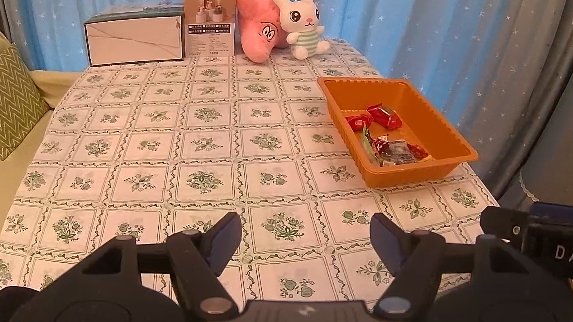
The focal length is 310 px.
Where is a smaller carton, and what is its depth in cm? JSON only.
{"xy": [210, 23], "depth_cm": 72.4}
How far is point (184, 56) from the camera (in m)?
0.743
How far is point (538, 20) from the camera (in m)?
0.890
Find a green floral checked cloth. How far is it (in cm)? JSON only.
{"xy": [191, 147], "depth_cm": 48.9}
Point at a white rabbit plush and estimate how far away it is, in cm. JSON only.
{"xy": [304, 25], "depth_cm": 76.2}
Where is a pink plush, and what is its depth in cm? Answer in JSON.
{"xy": [261, 29], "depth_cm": 76.9}
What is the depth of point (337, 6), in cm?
95.6
